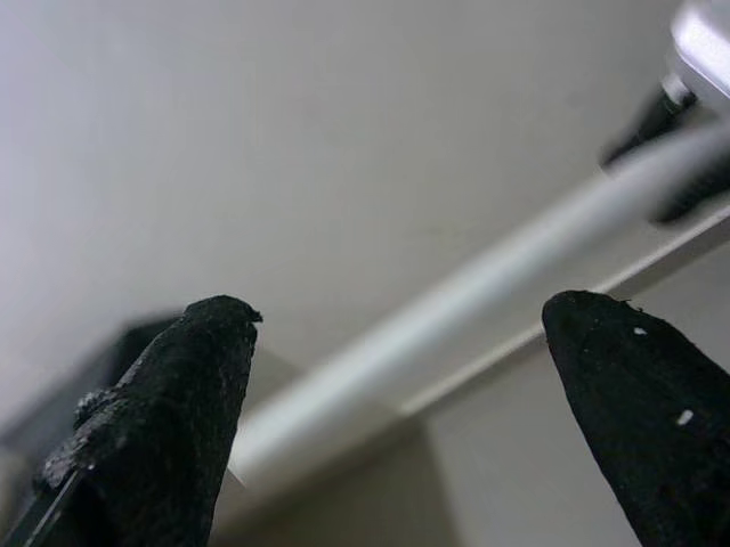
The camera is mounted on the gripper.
- please estimate depth for pixel (199,442)
Give it in centimetres. Format: JSON
- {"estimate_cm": 6.8}
- Tell me which of pixel (429,397) and pixel (324,296) is more distant from the lens. Format: JSON
- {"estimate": "pixel (429,397)"}
- Pixel (647,259) and pixel (583,366): which of them is farther from the lens? Format: JSON
- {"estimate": "pixel (647,259)"}
- Let me know the depth of pixel (361,274). Give it in centimetres. Format: JSON
- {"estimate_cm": 81.6}
- How far from the camera would you say pixel (127,305) is? Give it in centimetres. Format: JSON
- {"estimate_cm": 79.0}
- Find the real distance, not the image one, between pixel (583,366) and pixel (324,296). Give it in centimetres. Format: JSON
- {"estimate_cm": 75.5}
